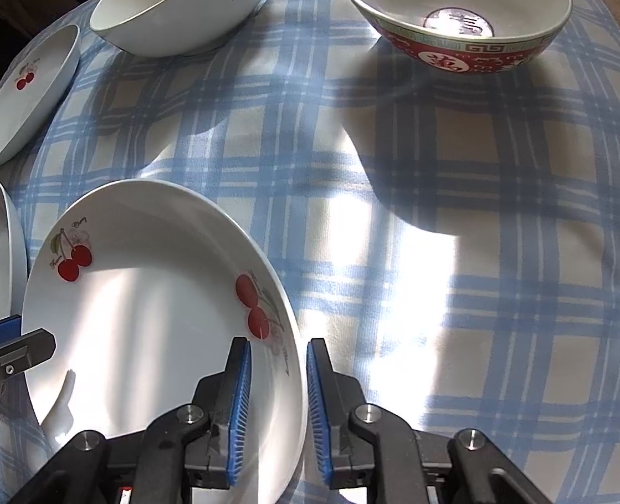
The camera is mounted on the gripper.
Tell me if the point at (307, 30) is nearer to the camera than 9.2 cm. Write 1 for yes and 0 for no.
0
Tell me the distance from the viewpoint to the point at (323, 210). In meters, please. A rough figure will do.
0.15
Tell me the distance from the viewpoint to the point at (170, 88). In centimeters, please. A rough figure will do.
19
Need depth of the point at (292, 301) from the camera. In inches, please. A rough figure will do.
6
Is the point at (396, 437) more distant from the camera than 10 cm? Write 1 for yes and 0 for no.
0
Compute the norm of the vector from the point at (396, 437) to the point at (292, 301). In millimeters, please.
87
